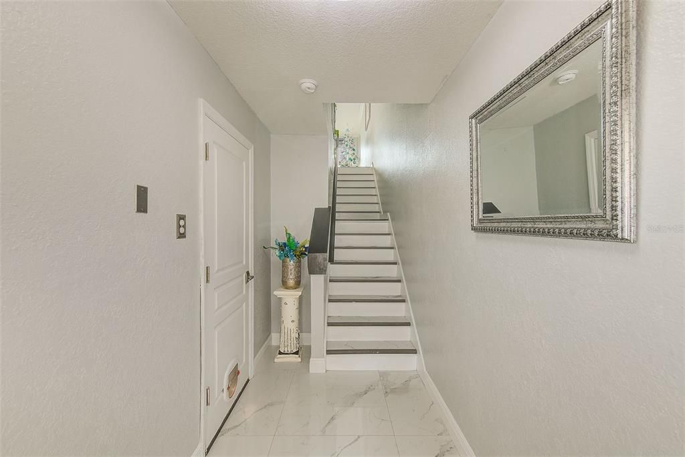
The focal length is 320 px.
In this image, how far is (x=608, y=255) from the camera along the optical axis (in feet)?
2.69

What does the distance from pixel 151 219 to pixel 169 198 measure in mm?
162

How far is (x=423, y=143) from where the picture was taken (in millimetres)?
2527

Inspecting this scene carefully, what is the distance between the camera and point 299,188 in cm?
350

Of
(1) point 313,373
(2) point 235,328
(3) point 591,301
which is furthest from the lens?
(1) point 313,373

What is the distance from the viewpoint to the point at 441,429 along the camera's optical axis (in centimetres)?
197

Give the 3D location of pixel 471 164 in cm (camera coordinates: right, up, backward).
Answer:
(63, 31, -155)

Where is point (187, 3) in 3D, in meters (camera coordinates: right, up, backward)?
(-0.64, 0.94, -1.33)

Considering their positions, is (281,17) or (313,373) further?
(313,373)

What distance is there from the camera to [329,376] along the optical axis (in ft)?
8.64

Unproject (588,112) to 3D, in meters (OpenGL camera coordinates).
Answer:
(0.66, 0.31, -0.85)

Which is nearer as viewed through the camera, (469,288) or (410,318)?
(469,288)

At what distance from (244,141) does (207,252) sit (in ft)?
3.47

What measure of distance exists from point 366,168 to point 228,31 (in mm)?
4962

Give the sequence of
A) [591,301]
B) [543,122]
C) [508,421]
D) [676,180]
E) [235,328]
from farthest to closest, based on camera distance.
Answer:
[235,328] > [508,421] > [543,122] > [591,301] > [676,180]

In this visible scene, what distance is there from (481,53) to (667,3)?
928 millimetres

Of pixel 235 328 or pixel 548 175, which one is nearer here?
pixel 548 175

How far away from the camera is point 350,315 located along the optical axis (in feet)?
10.2

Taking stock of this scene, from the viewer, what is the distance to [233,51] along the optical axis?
1.67 meters

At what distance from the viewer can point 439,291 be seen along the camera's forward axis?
7.06ft

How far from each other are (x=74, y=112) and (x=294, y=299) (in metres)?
2.29

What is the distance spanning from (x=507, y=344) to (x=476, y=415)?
57cm

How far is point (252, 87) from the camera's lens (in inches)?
84.1
